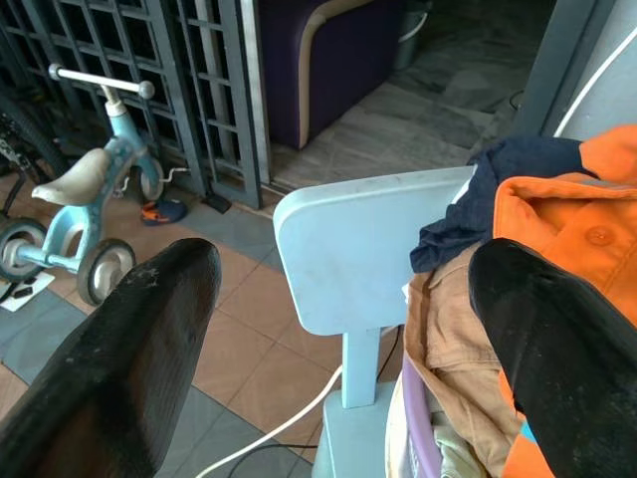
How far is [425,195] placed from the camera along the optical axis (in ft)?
1.24

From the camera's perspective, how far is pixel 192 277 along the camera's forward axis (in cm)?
8.2

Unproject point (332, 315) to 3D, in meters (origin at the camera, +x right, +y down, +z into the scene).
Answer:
(0.012, 0.087, 0.453)

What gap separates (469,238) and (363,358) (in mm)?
291

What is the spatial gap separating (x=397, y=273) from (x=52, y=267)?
3.690ft

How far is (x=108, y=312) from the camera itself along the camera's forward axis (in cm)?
6.3

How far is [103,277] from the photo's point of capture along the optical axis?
101.0cm

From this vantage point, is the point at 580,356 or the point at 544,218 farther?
the point at 544,218

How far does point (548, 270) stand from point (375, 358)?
48.3 cm

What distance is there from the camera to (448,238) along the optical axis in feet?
1.01

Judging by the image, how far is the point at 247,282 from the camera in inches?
44.27

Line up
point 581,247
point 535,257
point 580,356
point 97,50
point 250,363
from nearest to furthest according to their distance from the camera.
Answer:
point 580,356
point 535,257
point 581,247
point 250,363
point 97,50

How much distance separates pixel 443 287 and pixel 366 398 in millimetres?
354

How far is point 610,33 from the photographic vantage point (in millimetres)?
619

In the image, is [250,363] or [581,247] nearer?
[581,247]

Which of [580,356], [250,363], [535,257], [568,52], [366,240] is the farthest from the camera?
[250,363]

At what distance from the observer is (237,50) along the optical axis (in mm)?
976

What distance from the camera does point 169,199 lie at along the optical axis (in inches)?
53.38

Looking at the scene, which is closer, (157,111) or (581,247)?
(581,247)

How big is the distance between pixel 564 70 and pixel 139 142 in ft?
3.53

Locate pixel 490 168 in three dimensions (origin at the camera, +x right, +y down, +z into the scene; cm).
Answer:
(13.8, -5.7, 33.2)

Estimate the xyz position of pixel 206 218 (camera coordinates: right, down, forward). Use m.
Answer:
(-0.370, -0.061, 1.296)

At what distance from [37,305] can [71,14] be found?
828 millimetres
